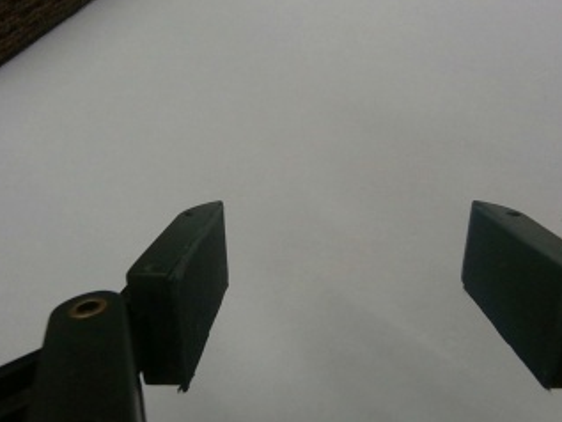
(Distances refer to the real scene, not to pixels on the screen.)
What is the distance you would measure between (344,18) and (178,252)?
9.53 inches

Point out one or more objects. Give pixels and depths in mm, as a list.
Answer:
- brass rivet (87, 309): 69 mm

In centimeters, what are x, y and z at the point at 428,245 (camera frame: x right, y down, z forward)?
(6.7, 1.6, 17.1)

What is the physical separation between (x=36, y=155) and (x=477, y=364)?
0.28m

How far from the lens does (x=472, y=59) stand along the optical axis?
8.63 inches

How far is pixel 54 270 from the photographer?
0.701ft

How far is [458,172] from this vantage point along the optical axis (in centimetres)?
18.6

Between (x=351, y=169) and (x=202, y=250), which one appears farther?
(x=351, y=169)

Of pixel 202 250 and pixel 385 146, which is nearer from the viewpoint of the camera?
pixel 202 250

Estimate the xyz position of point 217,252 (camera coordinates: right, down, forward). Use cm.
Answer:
(-1.5, 1.0, 9.4)

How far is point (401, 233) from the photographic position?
0.582ft

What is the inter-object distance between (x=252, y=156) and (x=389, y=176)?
0.253 feet

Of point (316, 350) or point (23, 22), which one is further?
point (23, 22)

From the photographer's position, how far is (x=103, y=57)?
301mm

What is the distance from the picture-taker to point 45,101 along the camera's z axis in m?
0.29

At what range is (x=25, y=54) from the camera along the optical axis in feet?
1.07

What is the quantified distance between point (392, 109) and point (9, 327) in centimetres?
23.1

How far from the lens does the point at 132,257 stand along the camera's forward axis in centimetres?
20.6
